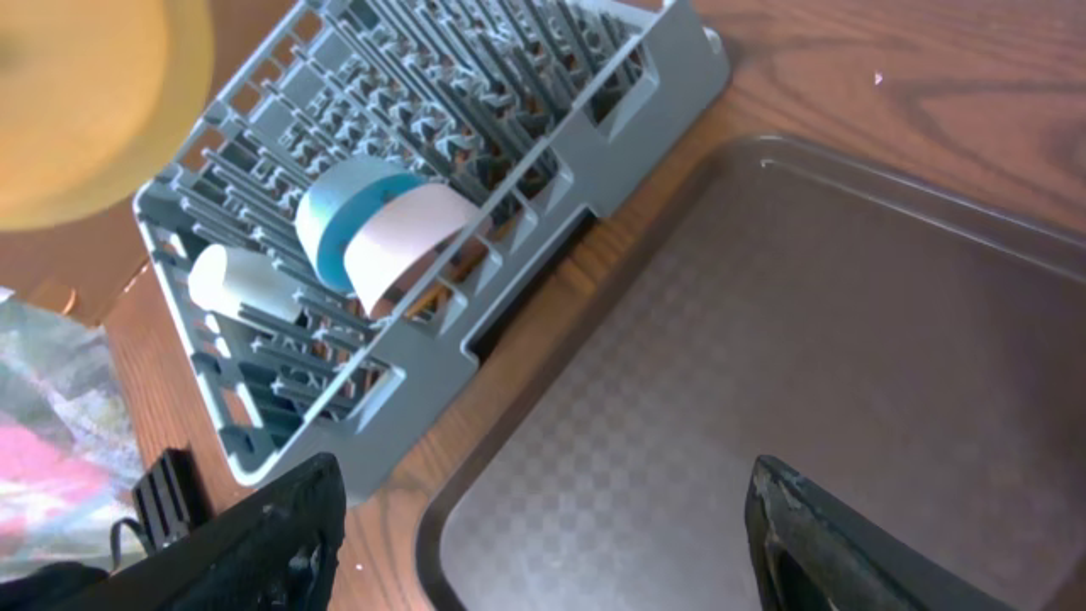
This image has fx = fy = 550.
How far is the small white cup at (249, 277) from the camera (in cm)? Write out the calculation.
Actual span: about 6.5 cm
Edge pixels: (236, 319), (258, 253)
Apparent span = sqrt((258 - 236)^2 + (319 - 253)^2) = 70 px
Distance from the camera = focal length * actual span / apparent span = 550 * 6.5 / 70 = 51.1 cm
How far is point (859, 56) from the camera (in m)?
0.400
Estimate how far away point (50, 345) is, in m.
0.791
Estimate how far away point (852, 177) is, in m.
0.361
